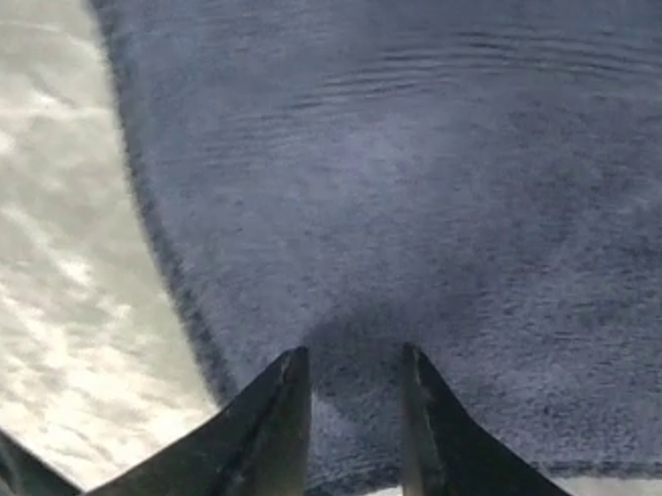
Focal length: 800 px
Q1. Along the viewing direction, how far away is point (173, 67) in inches? Tell me briefly.
A1. Point (173, 67) is at a depth of 5.2 in.

Q2. Depth ordering question: point (79, 223) in front of point (395, 21) relative to the camera?
A2. No

Q3. Which lies at the greater depth: point (533, 282) or point (132, 302)? Tell me briefly.
A3. Comparing point (533, 282) with point (132, 302), the object at greater depth is point (132, 302).

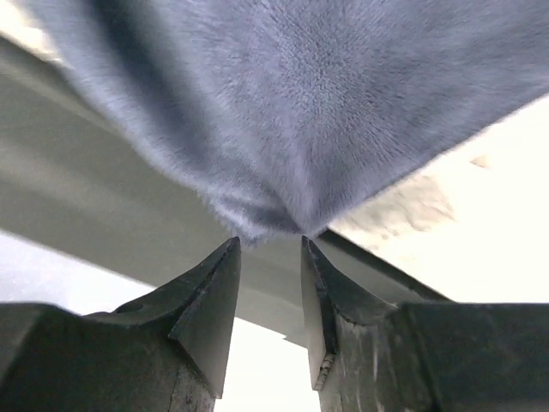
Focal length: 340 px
Q4. Along the viewing direction, how far away is point (314, 81) in inches? Tell me briefly.
A4. Point (314, 81) is at a depth of 4.6 in.

Q5. Depth ordering question: point (429, 163) in front of point (440, 263) relative to the camera?
A5. Yes

Q6. Which lies at the greater depth: point (386, 79) or point (465, 245)? Tell me briefly.
A6. Comparing point (386, 79) with point (465, 245), the object at greater depth is point (465, 245).

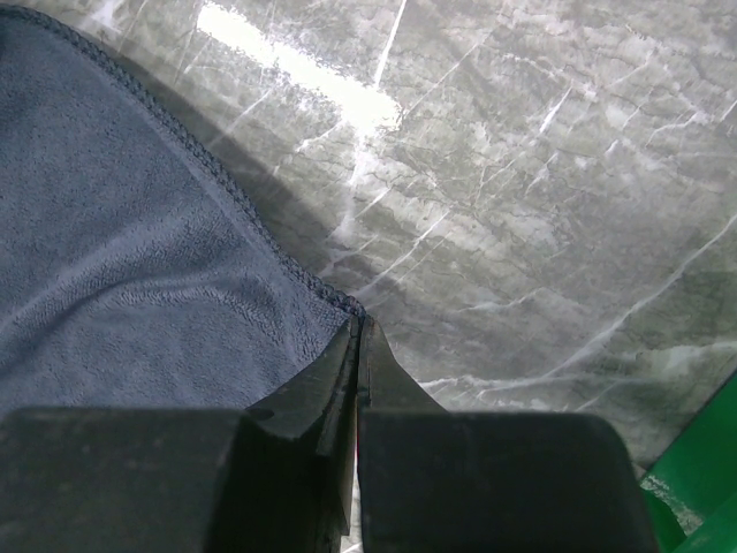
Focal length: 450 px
Q7. Along the viewing direction, how far away is point (38, 192) in inches? Tell me briefly.
A7. Point (38, 192) is at a depth of 7.8 in.

Q8. Depth ordering question: point (299, 292) in front of point (66, 318) relative to the camera?
A8. Yes

Q9. Which lies at the greater depth: point (478, 380) or point (477, 36)? Tell me briefly.
A9. Comparing point (478, 380) with point (477, 36), the object at greater depth is point (478, 380).

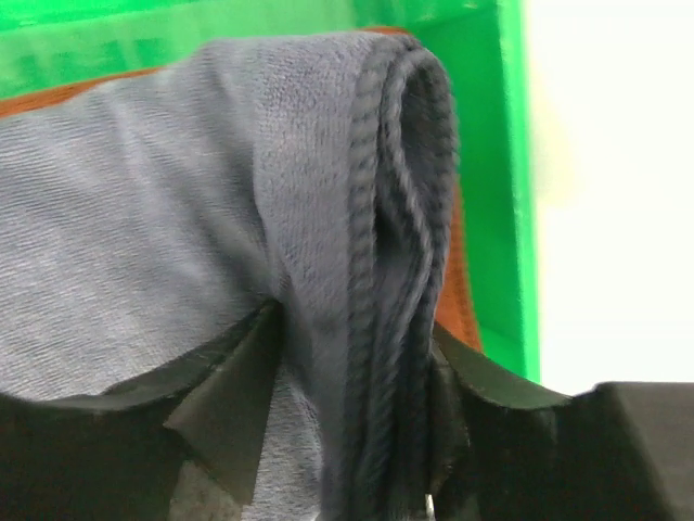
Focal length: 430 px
Q10. Along the viewing direction, how far away is point (306, 356) in inches? Tell me briefly.
A10. Point (306, 356) is at a depth of 4.8 in.

Q11. Depth ordering question: point (524, 410) in front of point (145, 503) relative to the camera?
A11. Yes

Q12. Which lies at the greater depth: point (471, 99) or point (449, 376)? Tell me briefly.
A12. Comparing point (471, 99) with point (449, 376), the object at greater depth is point (471, 99).

